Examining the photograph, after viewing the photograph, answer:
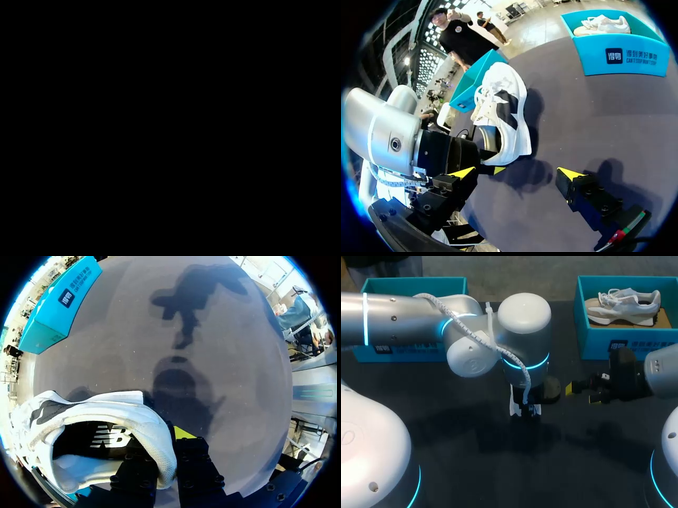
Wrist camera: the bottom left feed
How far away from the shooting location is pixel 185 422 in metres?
0.177

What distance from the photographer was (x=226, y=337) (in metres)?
0.181

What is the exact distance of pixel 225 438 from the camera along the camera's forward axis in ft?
0.564

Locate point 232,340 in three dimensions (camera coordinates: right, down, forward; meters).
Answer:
(0.128, -0.086, 0.180)

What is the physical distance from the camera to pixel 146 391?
18.2 cm

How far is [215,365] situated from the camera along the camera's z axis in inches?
7.05

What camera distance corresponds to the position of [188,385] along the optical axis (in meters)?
0.180

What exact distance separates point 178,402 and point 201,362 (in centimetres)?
7.7

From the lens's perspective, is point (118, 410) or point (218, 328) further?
point (218, 328)

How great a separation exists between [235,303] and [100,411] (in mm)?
334

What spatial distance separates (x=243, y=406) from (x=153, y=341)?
20.7 cm

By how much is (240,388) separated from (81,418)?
0.229 m

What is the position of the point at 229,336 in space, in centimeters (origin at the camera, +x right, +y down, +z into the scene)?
(12.1, -9.5, 18.0)

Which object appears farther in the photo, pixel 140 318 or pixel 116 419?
pixel 140 318

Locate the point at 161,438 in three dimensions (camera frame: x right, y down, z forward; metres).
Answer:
(-0.004, 0.036, 0.068)

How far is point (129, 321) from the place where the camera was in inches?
7.49

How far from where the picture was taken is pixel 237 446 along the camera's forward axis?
6.66 inches

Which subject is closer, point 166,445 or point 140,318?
point 166,445

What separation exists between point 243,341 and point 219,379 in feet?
0.352

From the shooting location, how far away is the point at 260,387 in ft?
0.567

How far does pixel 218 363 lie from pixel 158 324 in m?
0.132
